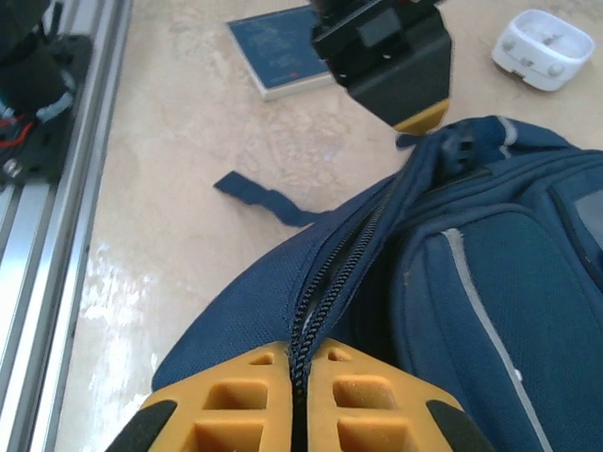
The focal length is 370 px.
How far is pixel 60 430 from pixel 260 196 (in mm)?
223

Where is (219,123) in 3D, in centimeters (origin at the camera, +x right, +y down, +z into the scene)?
(-8.6, -10.4, 37.8)

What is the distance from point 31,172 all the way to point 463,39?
507 mm

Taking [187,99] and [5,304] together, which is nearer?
[5,304]

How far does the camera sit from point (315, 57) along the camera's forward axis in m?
0.42

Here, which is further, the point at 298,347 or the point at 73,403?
the point at 73,403

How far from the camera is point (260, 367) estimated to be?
0.244ft

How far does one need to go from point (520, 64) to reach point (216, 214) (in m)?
0.36

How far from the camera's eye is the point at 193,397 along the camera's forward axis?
6.4 centimetres

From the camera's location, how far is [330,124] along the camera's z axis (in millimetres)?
385

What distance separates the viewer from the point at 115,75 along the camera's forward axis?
401 millimetres

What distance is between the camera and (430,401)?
0.06m

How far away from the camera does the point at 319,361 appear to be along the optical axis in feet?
0.26

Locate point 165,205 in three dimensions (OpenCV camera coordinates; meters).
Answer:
(-0.123, -0.017, 0.328)

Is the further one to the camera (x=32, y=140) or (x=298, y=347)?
(x=32, y=140)

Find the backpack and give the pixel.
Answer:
[471,283]

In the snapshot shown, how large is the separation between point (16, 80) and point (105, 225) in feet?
0.47

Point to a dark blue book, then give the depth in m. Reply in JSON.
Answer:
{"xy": [284, 52], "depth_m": 0.420}

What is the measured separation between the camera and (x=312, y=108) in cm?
39.5
